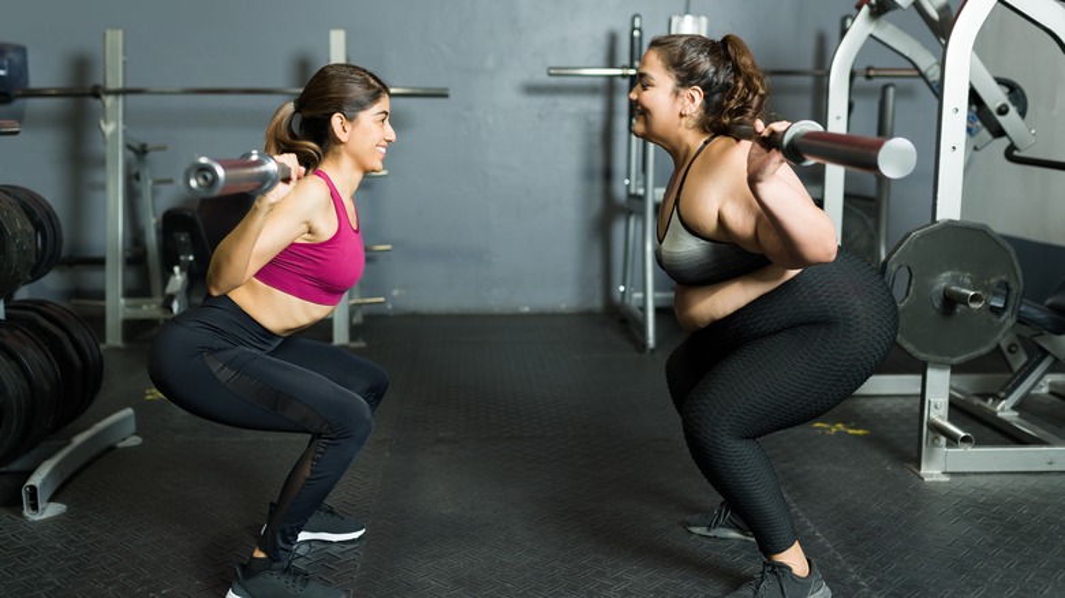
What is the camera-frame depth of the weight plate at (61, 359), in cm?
273.0
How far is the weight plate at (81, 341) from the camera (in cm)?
284.5
